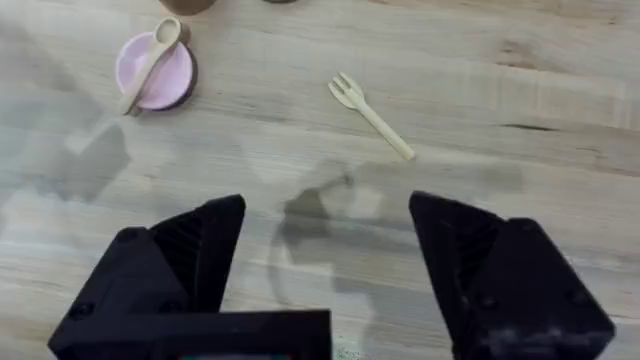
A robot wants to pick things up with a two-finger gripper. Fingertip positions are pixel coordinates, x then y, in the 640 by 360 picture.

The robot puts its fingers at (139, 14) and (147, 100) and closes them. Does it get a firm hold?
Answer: No

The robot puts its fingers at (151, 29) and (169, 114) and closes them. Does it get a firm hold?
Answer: Yes

